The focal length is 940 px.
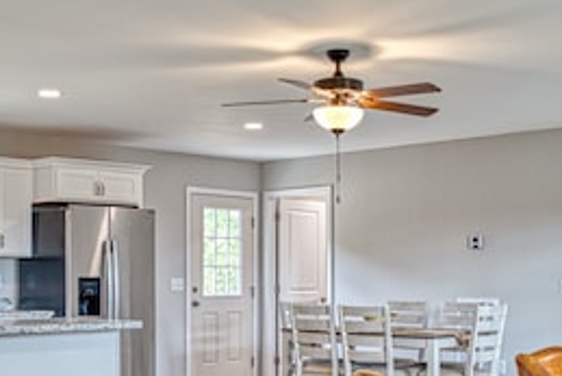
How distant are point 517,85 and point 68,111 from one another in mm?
3117

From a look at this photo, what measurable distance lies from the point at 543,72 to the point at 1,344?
11.3ft

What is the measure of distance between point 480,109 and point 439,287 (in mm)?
2073

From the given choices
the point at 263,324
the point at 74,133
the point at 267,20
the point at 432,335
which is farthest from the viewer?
the point at 263,324

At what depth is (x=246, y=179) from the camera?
9.68m

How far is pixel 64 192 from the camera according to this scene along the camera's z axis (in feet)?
24.4

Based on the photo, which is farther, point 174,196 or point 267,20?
point 174,196

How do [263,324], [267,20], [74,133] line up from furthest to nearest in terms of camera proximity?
[263,324] → [74,133] → [267,20]

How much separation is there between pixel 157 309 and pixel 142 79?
344 centimetres

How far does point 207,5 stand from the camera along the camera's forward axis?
4.18m

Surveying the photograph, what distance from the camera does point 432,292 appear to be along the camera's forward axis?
27.5 ft

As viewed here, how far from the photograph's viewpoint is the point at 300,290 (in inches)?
385

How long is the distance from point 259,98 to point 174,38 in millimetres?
1672

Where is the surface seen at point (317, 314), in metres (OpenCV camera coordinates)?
(0.27, 0.93, 6.90)

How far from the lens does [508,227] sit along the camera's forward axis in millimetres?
7946

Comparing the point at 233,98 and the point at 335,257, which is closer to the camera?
the point at 233,98

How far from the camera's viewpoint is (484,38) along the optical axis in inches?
190

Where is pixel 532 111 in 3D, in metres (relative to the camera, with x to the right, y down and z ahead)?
(1.80, -0.53, 6.99)

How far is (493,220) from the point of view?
26.4 feet

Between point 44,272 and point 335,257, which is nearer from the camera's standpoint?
point 44,272

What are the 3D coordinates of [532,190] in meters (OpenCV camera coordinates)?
(2.04, 0.03, 7.84)

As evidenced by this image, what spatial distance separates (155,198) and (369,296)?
2231 millimetres

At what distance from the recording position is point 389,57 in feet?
17.1
